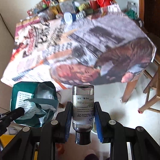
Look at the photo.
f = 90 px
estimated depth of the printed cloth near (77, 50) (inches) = 12
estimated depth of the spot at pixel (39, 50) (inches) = 16
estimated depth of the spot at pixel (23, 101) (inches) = 6
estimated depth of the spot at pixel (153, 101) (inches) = 18
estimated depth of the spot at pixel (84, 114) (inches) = 4
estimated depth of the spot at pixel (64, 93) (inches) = 42
